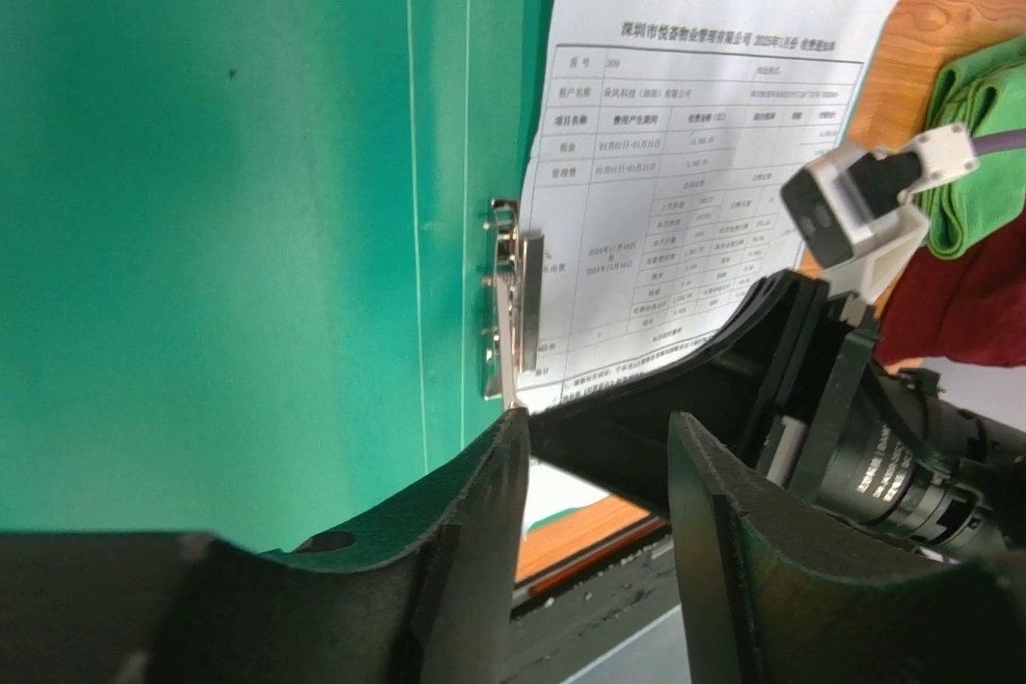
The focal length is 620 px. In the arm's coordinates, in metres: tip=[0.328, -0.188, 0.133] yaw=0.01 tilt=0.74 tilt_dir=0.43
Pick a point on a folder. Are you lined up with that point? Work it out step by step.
Folder: at (199, 214)
Where the gripper would land, going straight down: (388, 254)
Error right in the image: about -0.054 m
Error up in the image: about 0.029 m
Image right, in the arm's axes = (cos(yaw), sin(yaw)) = (cos(0.01), sin(0.01)) = (1.000, 0.010)
Image up, in the arm's axes = (-sin(yaw), cos(yaw)) = (-0.010, 1.000)
Move = error right * image right + error up * image up = -0.054 * (1.000, 0.010) + 0.029 * (-0.010, 1.000) = (-0.054, 0.028) m
Goal = tip + move = (0.328, -0.188) + (-0.054, 0.028) = (0.274, -0.160) m
Distance to move = sqrt((-0.054)^2 + 0.028^2) = 0.061 m
Lined up (within 0.02 m)? 0.061 >= 0.02, so no
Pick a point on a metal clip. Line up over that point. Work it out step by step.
Metal clip: at (512, 307)
Where the gripper would land, going straight down: (388, 254)
Error right in the image: about 0.050 m
Error up in the image: about -0.040 m
Image right, in the arm's axes = (cos(yaw), sin(yaw)) = (cos(0.01), sin(0.01)) = (1.000, 0.010)
Image up, in the arm's axes = (-sin(yaw), cos(yaw)) = (-0.010, 1.000)
Move = error right * image right + error up * image up = 0.050 * (1.000, 0.010) + (-0.040) * (-0.010, 1.000) = (0.050, -0.040) m
Goal = tip + move = (0.328, -0.188) + (0.050, -0.040) = (0.378, -0.228) m
Distance to move = sqrt(0.050^2 + (-0.040)^2) = 0.064 m
Lined up before the move (within 0.02 m)? 0.064 >= 0.02, so no
